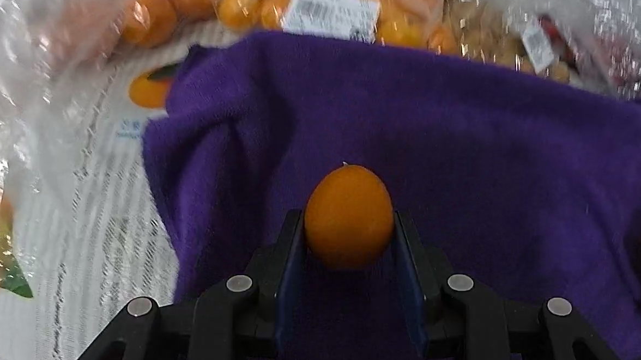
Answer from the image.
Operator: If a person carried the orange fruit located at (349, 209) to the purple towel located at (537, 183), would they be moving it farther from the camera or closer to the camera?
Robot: farther
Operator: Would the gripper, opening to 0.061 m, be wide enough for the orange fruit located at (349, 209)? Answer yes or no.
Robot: yes
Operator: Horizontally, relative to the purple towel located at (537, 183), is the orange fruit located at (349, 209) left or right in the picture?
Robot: left
